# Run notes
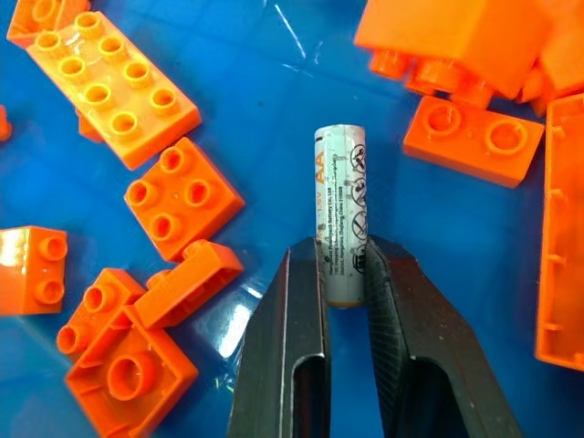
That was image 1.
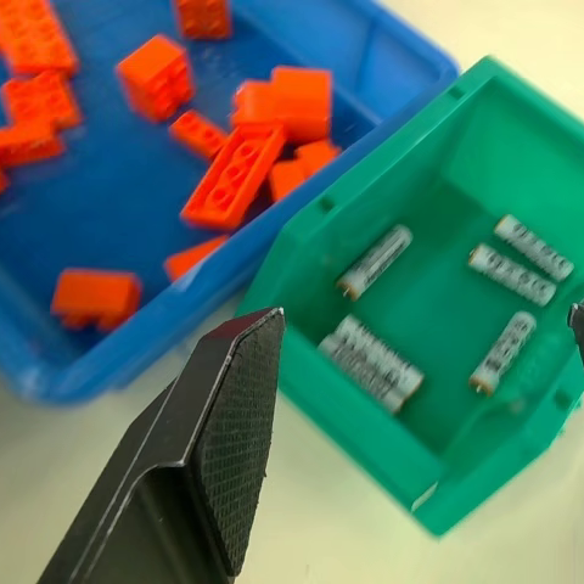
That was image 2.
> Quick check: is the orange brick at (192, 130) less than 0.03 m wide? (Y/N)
Y.
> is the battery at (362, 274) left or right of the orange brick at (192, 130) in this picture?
Right.
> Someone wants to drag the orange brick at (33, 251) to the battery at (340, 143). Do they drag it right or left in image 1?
Right.
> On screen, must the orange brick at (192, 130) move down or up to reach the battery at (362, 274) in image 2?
Down.
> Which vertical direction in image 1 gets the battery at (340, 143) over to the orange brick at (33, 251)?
Down.
